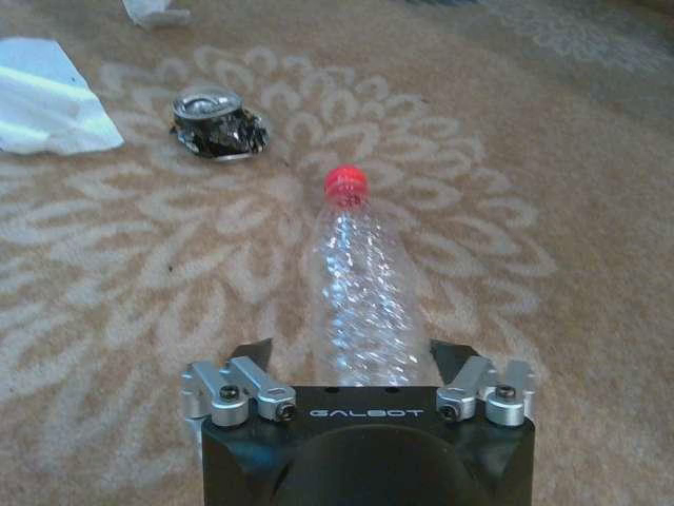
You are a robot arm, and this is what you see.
- What is the distance between the camera and the surface at [222, 354]?
[A] 256 mm
[B] 100 mm
[C] 409 mm
[D] 160 mm
- [A]
